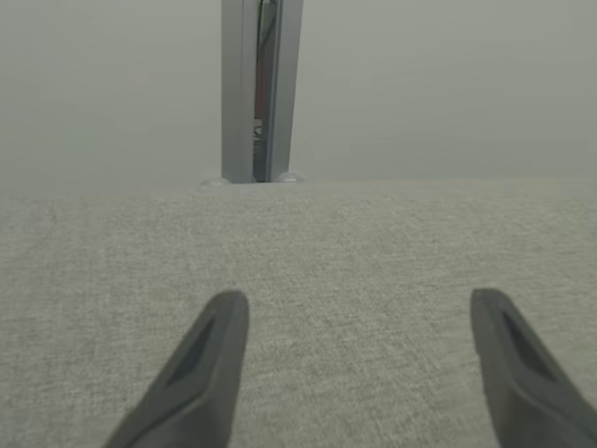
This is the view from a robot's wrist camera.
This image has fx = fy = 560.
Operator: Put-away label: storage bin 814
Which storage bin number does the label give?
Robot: The label gives storage bin 814.
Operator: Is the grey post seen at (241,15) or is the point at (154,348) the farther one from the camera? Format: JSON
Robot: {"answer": "grey post seen at (241,15)"}
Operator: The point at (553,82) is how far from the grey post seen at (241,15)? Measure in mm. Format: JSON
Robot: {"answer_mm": 345}
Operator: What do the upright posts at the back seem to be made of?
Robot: Metal, by the look of them
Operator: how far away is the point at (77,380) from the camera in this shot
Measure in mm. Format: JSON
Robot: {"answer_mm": 144}
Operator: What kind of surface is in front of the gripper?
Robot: A flat, grey, fabric-like surface
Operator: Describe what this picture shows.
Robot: Two dark gripper fingers reach over an empty grey textured surface, with pale panels and upright grey posts behind it.
